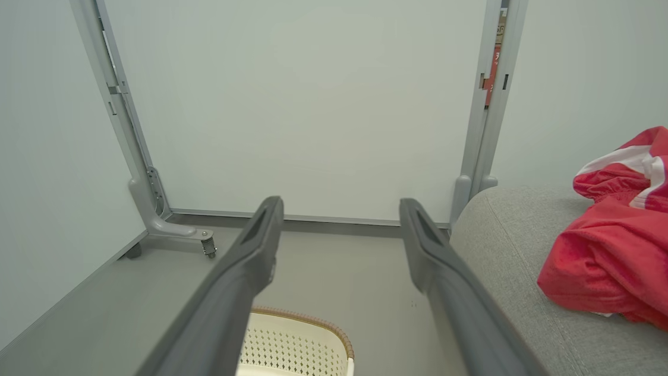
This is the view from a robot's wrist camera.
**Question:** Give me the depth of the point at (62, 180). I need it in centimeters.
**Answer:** 63.2

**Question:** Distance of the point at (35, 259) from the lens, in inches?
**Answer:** 23.1

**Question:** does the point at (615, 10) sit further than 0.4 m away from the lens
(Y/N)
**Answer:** Y

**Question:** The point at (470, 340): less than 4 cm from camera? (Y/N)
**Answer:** N

